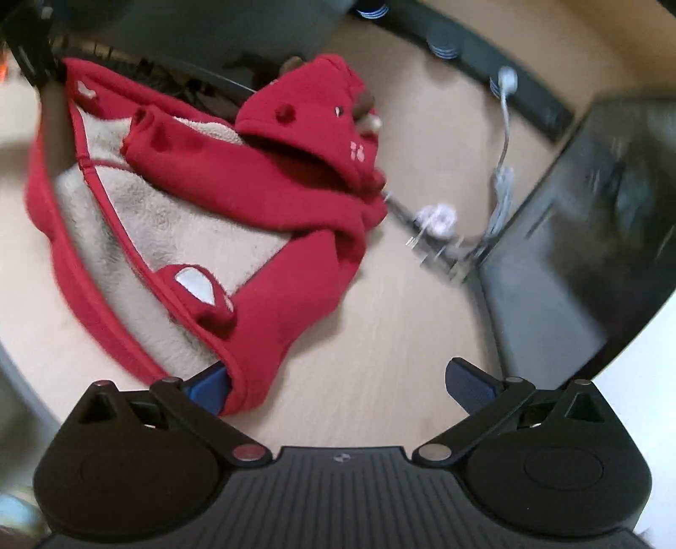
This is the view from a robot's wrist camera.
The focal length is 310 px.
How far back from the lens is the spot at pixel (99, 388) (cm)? 6
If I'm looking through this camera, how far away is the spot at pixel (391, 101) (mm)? 481
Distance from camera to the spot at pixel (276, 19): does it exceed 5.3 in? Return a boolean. True
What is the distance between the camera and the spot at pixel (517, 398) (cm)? 7
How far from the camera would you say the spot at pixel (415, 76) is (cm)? 45
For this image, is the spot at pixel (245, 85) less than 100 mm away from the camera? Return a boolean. False
